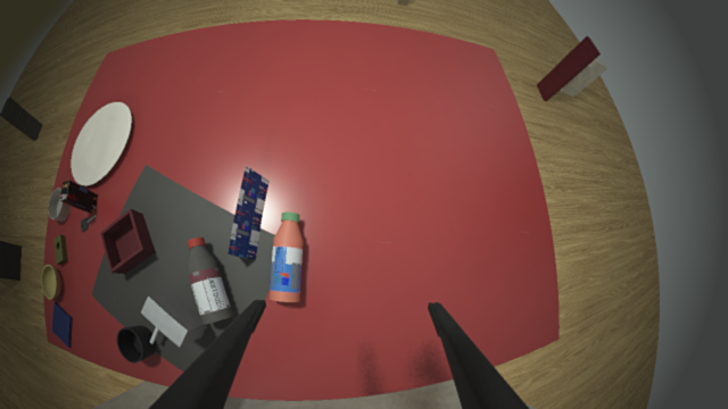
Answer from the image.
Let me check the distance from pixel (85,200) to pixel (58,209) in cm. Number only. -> 18
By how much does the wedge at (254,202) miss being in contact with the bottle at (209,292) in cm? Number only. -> 4
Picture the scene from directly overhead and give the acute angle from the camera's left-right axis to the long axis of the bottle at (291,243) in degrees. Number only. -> 88
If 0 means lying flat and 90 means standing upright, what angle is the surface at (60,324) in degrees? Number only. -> 0
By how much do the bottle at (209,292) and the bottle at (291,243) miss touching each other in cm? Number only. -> 7
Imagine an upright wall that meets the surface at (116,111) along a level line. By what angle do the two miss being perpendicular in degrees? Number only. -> 15
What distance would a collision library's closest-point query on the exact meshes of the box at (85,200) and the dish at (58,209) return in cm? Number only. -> 8
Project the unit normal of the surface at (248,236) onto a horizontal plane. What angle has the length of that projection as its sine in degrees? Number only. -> 63
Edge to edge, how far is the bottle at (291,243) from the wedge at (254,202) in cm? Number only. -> 4
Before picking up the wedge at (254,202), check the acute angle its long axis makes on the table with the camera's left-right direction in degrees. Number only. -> 85
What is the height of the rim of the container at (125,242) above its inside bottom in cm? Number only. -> 4
